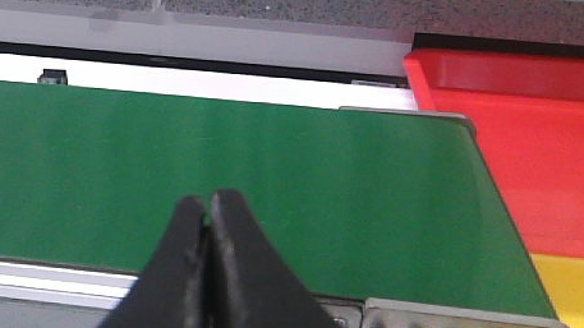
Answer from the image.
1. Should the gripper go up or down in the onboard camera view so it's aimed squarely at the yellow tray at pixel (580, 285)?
down
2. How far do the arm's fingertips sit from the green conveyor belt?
about 8.0 inches
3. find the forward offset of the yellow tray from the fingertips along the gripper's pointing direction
about 6.4 inches
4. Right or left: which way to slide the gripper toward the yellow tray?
right
